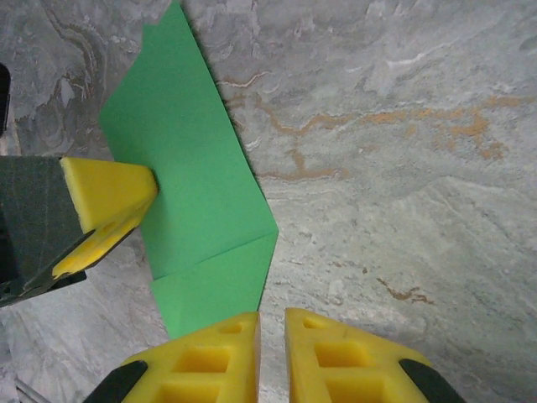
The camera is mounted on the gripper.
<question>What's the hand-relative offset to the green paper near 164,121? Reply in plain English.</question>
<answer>The arm brings its fingertips to the green paper near 164,121 by translating the gripper 5.0 cm to the left, 4.1 cm up and 8.5 cm forward.</answer>
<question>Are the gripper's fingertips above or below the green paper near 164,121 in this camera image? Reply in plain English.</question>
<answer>The gripper's fingertips appear below the green paper near 164,121 in the camera image.</answer>
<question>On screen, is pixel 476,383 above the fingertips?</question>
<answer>No.</answer>
